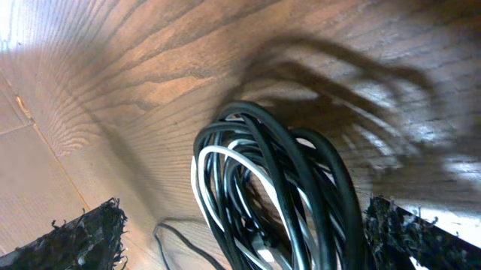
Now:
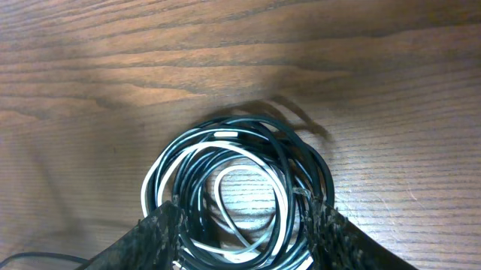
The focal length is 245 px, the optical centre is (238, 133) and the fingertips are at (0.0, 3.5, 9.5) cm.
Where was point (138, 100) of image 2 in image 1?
[161, 97]
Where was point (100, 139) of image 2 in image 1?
[155, 139]
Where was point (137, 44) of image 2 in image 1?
[133, 34]
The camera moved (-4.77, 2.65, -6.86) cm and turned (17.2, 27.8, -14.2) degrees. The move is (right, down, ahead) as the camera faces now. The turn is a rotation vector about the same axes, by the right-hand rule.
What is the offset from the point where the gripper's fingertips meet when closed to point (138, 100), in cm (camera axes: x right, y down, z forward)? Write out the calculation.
In image 1: (161, 97)
Lens distortion: small
Without the rotation = (161, 97) rotated by (-17.2, -27.8, 14.2) degrees = (1, 130)
Disparity in x = 1 - 138 = -137 px
Pixels from centre = 1 - 238 = -237 px
Depth = (focal length * move right - pixels from centre * move ahead) / disparity = (245 * (-4.77) - (-237) * (-6.86)) / (-137) = (-1168.65 - 1625.82) / (-137) = -2794.47 / (-137) = 20.4 cm
Right of the camera = (x - centre x) * depth / focal length = (138 - 238) * 20.4 / 245 = -8.3 cm
Down from the camera = (y - centre y) * depth / focal length = (100 - 133) * 20.4 / 245 = -2.7 cm
From the fingertips = (right, down, depth) - fingertips = (-8.3, -2.7, 20.4) - (0.0, 3.5, 9.5) = (-8.3, -6.2, 10.9) cm
Would closing now pinch that exact spot? no
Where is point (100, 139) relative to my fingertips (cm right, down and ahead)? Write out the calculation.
In image 1: (155, 139)
Lens distortion: small
Without the rotation = (155, 139) rotated by (-17.2, -27.8, 14.2) degrees = (-40, 184)
Disparity in x = -40 - 100 = -140 px
Pixels from centre = -40 - 238 = -278 px
Depth = (focal length * move right - pixels from centre * move ahead) / disparity = (245 * (-4.77) - (-278) * (-6.86)) / (-140) = (-1168.65 - 1907.08) / (-140) = -3075.73 / (-140) = 22.0 cm
Right of the camera = (x - centre x) * depth / focal length = (100 - 238) * 22.0 / 245 = -12.4 cm
Down from the camera = (y - centre y) * depth / focal length = (139 - 133) * 22.0 / 245 = 0.5 cm
From the fingertips = (right, down, depth) - fingertips = (-12.4, 0.5, 22.0) - (0.0, 3.5, 9.5) = (-12.4, -3.0, 12.5) cm
Would closing now pinch that exact spot? no
